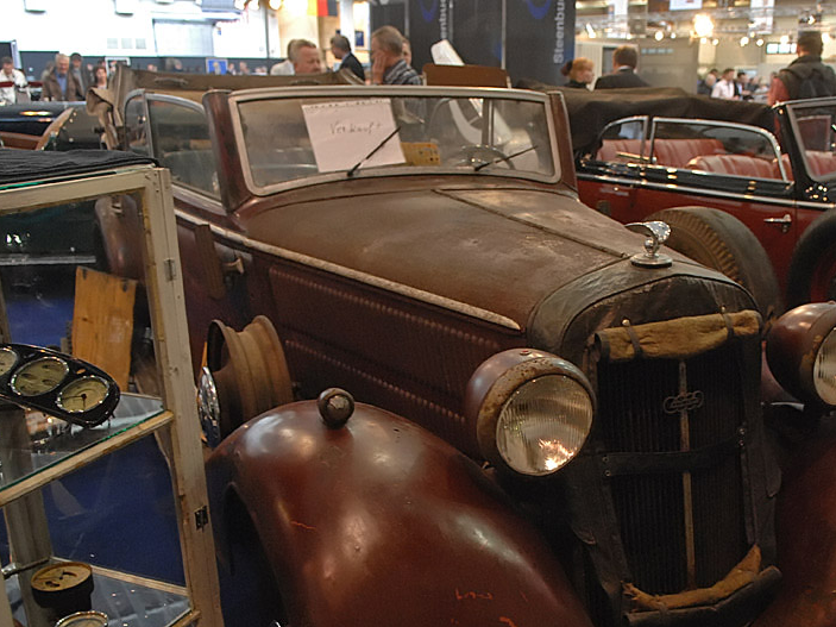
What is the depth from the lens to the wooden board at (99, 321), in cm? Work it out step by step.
Opposite edges: (130, 279), (122, 391)
Actual size across the line of sight ≈ 29.8 cm
Size in the image = √((130 - 122)² + (391 - 279)²) = 112 px
Focal length ≈ 910 px
Distance = focal length × actual size / size in the image = 910 × 29.8 / 112 = 242.1 cm
